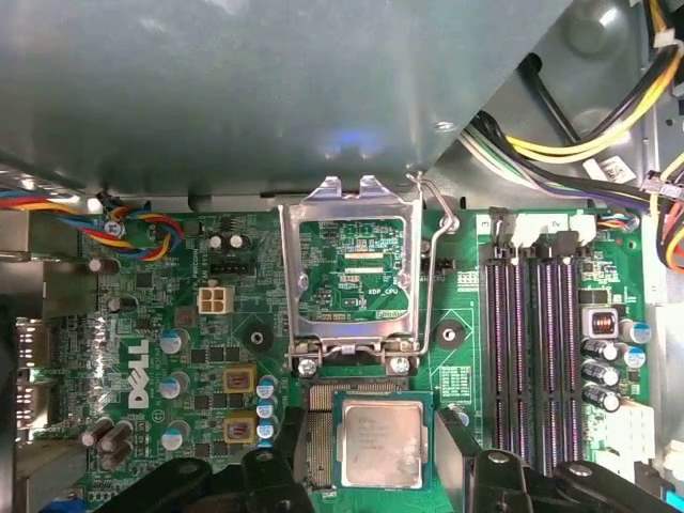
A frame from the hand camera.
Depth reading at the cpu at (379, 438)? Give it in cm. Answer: 16
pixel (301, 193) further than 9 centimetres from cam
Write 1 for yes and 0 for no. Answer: 1
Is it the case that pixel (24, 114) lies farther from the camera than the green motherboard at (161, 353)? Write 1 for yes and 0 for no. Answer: 0
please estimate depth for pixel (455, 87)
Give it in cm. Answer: 8
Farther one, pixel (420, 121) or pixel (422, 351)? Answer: pixel (422, 351)
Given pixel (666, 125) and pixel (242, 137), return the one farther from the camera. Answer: pixel (666, 125)
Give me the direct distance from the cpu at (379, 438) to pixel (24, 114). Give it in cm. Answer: 14
